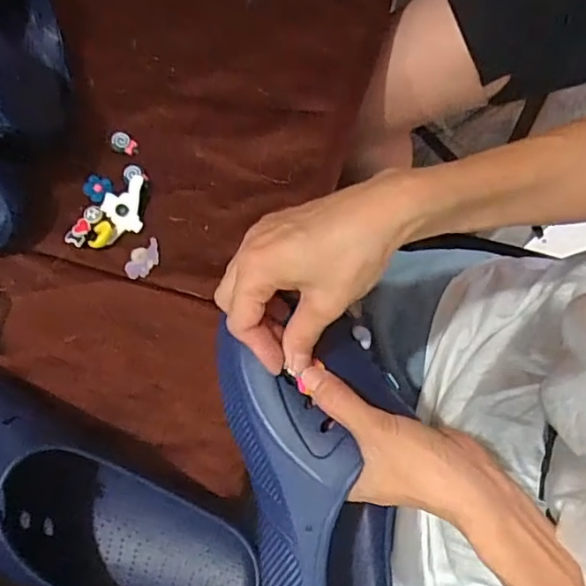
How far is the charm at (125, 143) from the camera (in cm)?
50.7
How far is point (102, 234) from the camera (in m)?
0.49
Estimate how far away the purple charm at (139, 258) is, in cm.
48.1
